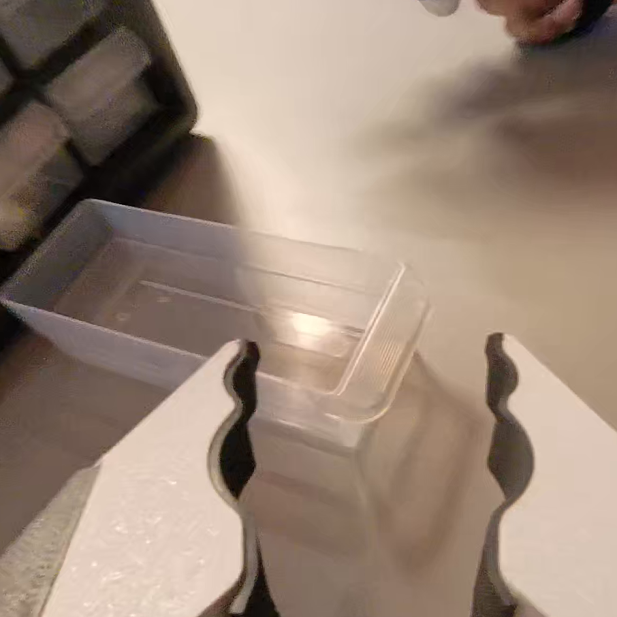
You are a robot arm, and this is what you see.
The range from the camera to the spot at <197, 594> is 6.7 cm.
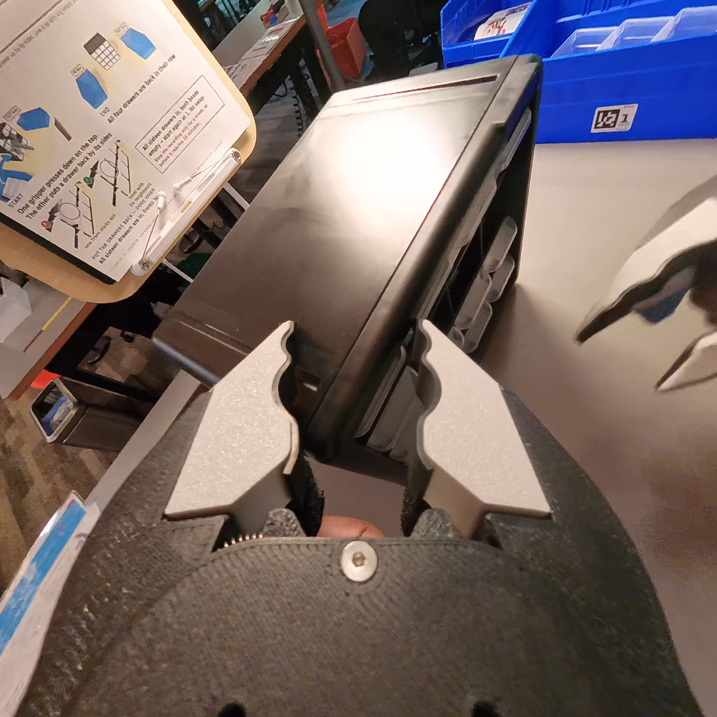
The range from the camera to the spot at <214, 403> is 8.8 cm.
